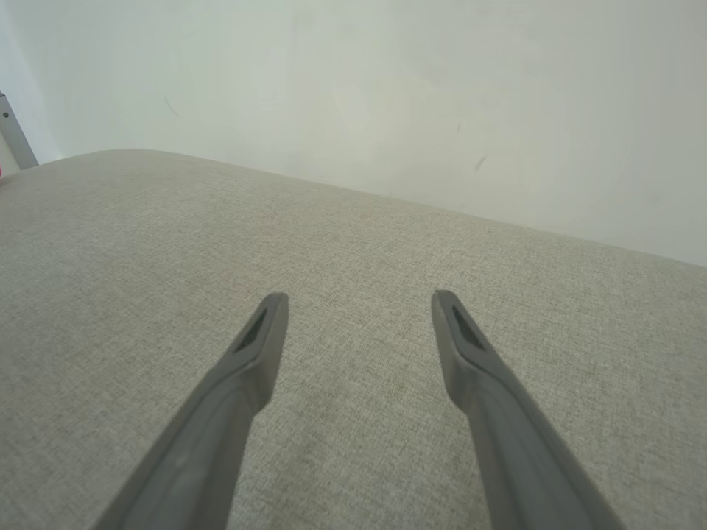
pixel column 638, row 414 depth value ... 5.4 inches
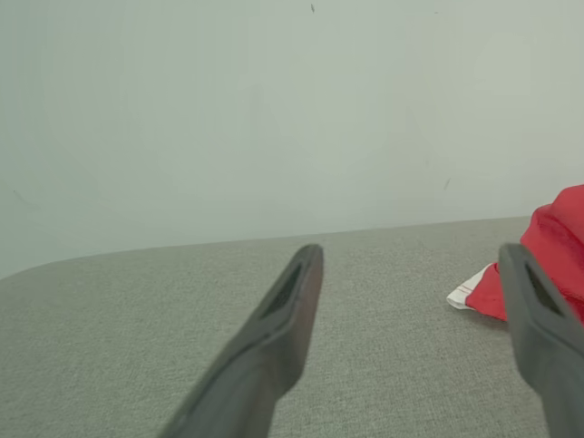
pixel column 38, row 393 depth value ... 12.5 inches
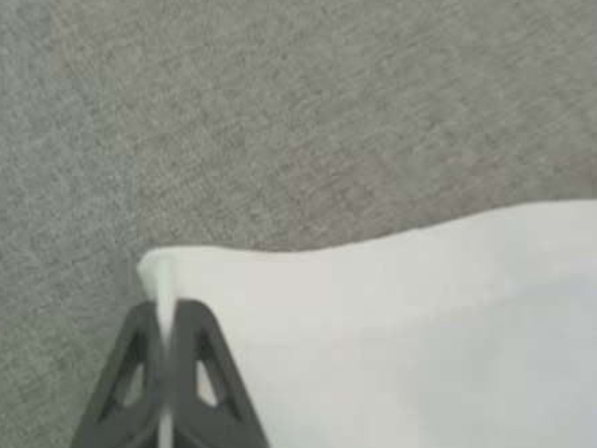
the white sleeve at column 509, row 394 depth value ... 5.4 inches
